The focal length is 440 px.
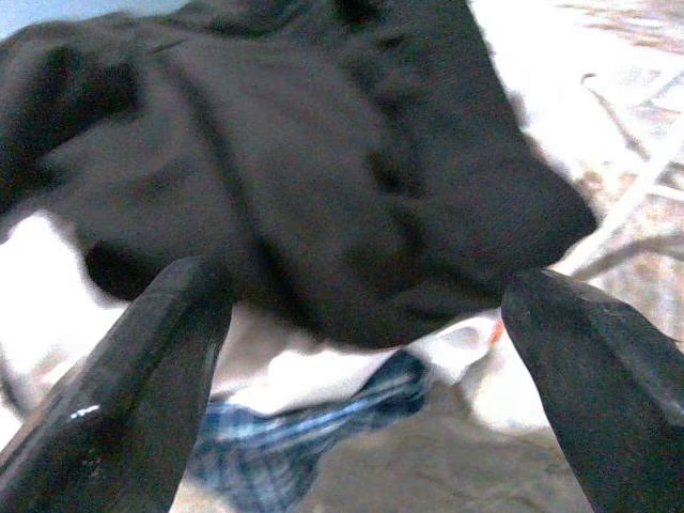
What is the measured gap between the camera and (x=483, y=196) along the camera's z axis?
0.207 metres

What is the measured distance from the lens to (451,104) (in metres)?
0.239

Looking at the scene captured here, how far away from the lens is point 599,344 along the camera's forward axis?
0.230 feet

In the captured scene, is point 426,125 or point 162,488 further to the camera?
point 426,125

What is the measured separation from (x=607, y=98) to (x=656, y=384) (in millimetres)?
1233

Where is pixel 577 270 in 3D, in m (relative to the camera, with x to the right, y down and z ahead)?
(0.479, 0.027, 0.911)

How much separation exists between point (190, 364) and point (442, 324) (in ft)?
0.481

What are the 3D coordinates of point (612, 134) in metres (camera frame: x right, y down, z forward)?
(0.629, -0.295, 1.036)

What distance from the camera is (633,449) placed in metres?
0.063

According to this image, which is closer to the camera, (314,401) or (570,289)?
(570,289)

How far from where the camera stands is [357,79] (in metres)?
0.250

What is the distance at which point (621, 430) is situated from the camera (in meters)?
0.065

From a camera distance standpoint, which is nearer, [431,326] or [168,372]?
[168,372]

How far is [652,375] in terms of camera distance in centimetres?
6.2

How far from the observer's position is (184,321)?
74 millimetres

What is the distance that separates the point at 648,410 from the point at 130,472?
0.235ft

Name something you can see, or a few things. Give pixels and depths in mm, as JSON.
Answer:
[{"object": "blue plaid cloth", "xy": [310, 423], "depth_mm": 224}]

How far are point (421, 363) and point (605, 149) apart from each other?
1027 mm
